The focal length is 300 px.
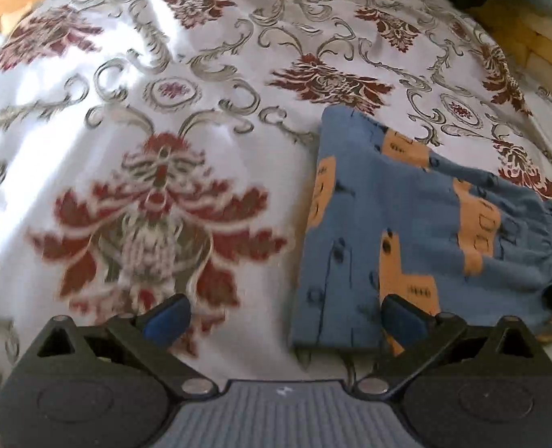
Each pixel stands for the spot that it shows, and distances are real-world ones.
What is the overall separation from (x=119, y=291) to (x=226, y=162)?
0.128 meters

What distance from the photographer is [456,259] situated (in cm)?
16.0

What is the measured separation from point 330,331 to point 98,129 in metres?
0.240

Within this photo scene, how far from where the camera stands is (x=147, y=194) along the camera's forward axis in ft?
0.639

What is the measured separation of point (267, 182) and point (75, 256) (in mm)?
138

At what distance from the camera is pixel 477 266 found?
157mm

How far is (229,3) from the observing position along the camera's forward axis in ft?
1.345

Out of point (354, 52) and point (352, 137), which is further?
point (354, 52)

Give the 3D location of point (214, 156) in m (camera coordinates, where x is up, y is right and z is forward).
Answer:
(0.053, -0.049, 0.230)

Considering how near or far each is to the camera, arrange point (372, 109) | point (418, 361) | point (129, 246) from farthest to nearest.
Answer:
point (372, 109), point (129, 246), point (418, 361)

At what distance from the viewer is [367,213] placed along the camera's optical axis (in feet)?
0.554

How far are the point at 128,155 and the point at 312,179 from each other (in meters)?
0.147

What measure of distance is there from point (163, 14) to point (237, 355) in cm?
46.7

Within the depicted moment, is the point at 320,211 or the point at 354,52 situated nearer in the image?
the point at 320,211

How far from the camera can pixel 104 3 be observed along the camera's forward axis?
305 millimetres

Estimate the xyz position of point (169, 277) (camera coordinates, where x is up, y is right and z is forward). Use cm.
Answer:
(-2.8, -5.7, 15.3)

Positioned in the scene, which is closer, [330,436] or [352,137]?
[330,436]

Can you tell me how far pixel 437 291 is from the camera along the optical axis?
15.3cm

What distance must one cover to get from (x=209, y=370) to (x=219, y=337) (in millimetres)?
18

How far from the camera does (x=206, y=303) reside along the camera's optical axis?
147 mm

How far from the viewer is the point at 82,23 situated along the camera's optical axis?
254mm

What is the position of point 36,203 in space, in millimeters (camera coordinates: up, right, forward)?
(14, -162, 155)

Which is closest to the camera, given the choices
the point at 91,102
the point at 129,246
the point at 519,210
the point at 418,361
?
the point at 418,361
